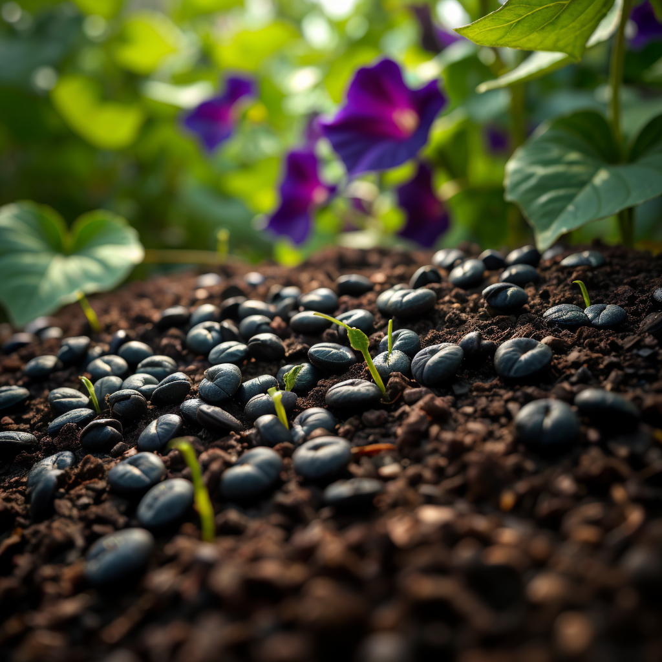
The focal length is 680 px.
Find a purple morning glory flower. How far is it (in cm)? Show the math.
Location: (382, 119)
Edges: (341, 158), (435, 81)
Size in pixels = √((435 - 341)² + (158 - 81)²) = 122 px
Physical size ≈ 4.8 cm
Distance from the camera = focal length · physical size / size in pixels = 680 · 4.8 / 122 = 26.8 cm
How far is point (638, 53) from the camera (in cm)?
29.7
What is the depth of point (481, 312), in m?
0.19
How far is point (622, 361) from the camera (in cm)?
15.8
